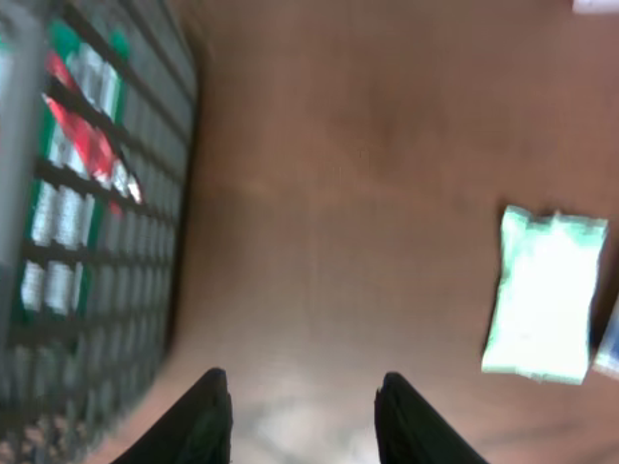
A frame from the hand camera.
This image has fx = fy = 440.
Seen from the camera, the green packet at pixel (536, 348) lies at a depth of 37.2 cm.
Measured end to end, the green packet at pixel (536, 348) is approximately 14.5 cm.
